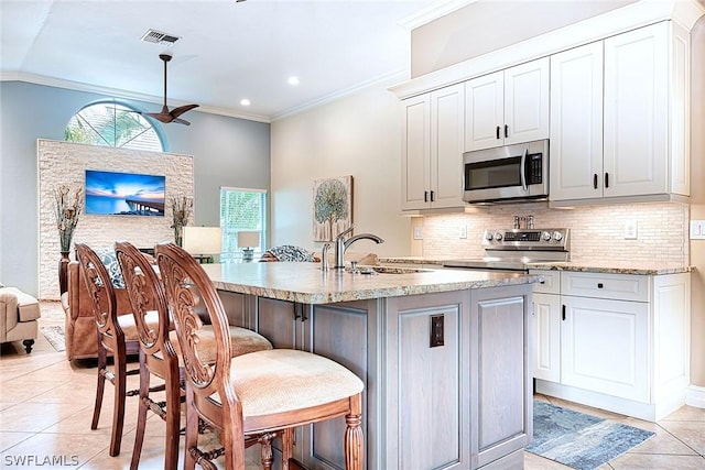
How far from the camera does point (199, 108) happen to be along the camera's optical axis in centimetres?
795

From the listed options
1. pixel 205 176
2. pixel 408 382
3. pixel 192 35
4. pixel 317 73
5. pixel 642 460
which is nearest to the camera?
pixel 408 382

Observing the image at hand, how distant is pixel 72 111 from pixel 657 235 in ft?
23.2

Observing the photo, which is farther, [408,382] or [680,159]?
[680,159]

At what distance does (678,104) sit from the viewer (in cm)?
309

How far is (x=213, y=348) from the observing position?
198 cm

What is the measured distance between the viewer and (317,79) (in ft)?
21.3

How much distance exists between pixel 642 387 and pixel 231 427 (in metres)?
2.54

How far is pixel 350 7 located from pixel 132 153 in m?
4.42

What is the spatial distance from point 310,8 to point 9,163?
4.65 meters

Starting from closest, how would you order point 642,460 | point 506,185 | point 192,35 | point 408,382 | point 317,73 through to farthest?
1. point 408,382
2. point 642,460
3. point 506,185
4. point 192,35
5. point 317,73

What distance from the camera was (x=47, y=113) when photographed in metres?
6.68

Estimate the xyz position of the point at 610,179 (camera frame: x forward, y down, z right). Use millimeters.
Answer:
(3303, -364, 1708)

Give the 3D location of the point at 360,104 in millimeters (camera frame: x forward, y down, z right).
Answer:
(6707, -1760, 111)

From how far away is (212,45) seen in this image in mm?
5395

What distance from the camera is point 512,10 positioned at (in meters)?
4.00

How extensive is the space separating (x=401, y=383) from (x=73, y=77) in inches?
265

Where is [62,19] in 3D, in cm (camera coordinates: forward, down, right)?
(480, -208, -279)

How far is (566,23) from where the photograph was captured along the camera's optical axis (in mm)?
3654

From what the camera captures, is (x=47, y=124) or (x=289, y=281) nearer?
(x=289, y=281)

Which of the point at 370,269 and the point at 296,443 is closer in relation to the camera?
the point at 296,443

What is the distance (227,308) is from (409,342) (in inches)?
46.8

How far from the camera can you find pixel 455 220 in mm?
4762
